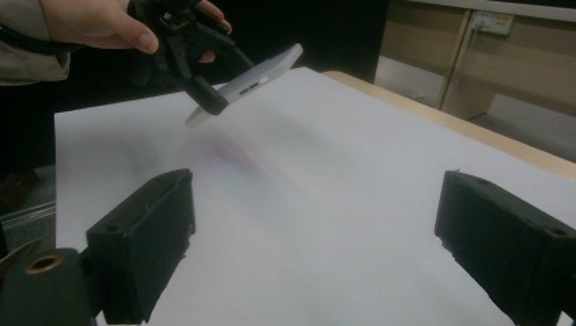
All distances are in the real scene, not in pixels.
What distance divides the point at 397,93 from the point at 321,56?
98.9 centimetres

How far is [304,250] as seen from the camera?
0.259m

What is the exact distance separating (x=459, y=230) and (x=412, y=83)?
102.39 inches

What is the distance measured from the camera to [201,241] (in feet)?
0.876

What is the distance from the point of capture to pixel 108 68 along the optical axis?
0.896 metres

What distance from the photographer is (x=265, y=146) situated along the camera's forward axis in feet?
1.324

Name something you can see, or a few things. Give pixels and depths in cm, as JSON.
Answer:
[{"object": "phone case", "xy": [245, 84], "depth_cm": 28.4}]

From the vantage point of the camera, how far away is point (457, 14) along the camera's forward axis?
1.491 metres

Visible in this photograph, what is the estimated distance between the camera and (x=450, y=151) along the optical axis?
15.61 inches

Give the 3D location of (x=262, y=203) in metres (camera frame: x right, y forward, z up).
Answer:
(-0.026, 0.310, -0.042)

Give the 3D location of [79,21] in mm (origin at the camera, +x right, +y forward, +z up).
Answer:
(-193, 272, 132)

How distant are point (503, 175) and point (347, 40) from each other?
1.355 meters

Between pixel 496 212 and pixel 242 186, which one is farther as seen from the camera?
pixel 242 186

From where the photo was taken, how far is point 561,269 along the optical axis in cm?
6.4

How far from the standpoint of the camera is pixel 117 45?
321 millimetres

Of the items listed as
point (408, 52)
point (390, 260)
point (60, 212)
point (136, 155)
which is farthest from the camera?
point (408, 52)

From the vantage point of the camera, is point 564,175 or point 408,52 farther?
point 408,52

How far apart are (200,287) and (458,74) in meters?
1.799
